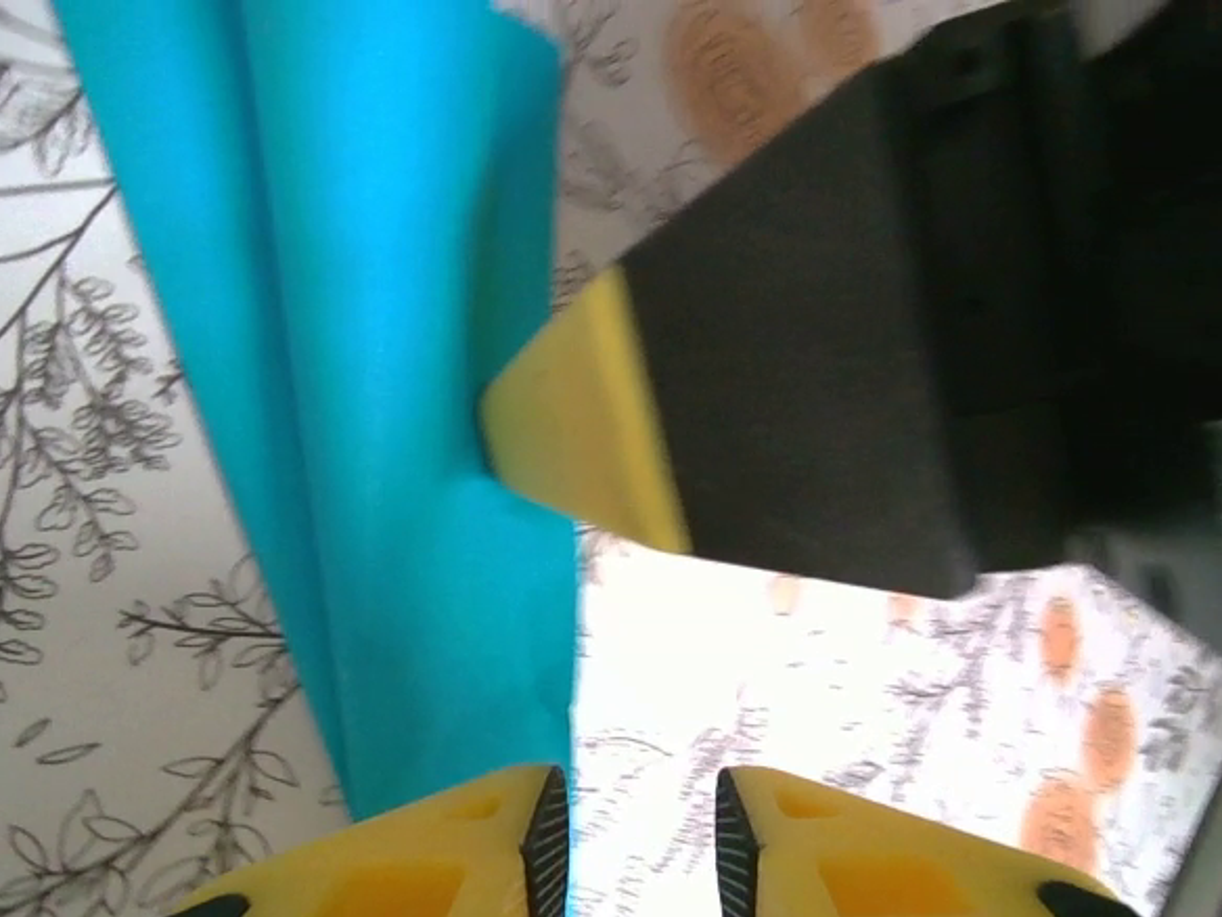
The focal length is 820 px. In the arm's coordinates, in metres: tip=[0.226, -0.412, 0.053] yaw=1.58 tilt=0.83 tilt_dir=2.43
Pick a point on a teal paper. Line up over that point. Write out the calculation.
Teal paper: at (333, 166)
Where the gripper would land: (500, 759)
Offset right in the image ≈ -0.030 m
Offset up in the image ≈ 0.081 m
Image right, in the arm's axes = (cos(yaw), sin(yaw)) = (cos(1.58), sin(1.58)) = (-0.009, 1.000)
Image up, in the arm's axes = (-sin(yaw), cos(yaw)) = (-1.000, -0.009)
Move = offset right × image right + offset up × image up = -0.030 × (-0.009, 1.000) + 0.081 × (-1.000, -0.009) = (-0.081, -0.031) m
Target = tip + move = (0.226, -0.412) + (-0.081, -0.031) = (0.145, -0.443) m
Distance to move = √((-0.081)² + (-0.031)²) = 0.087 m
Lined up to begin with (within 0.02 m)? 0.087 ≥ 0.02, so no
